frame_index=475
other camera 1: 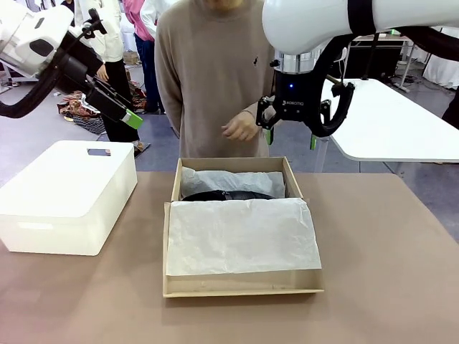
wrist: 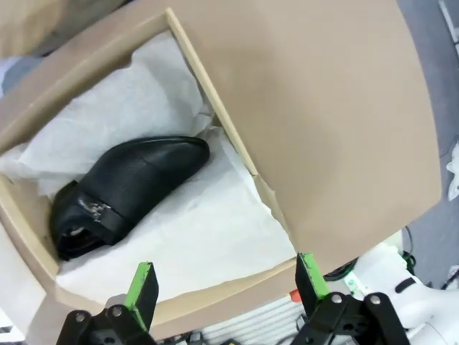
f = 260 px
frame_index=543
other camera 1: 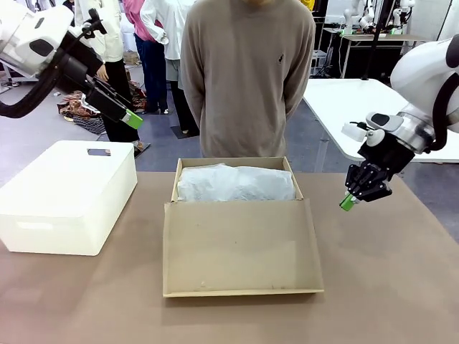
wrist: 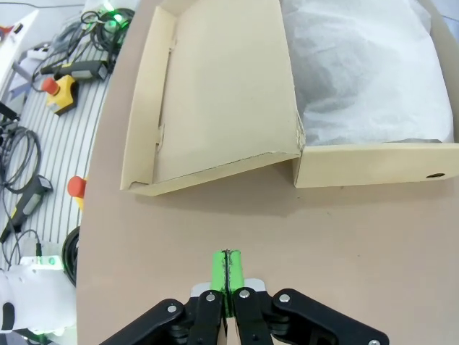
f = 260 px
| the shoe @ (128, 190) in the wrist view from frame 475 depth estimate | 31.8 cm |
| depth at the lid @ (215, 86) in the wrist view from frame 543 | 28.9 cm |
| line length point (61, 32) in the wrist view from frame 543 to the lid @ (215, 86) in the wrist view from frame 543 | 90.7 cm |
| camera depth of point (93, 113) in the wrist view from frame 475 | 29.7 cm |
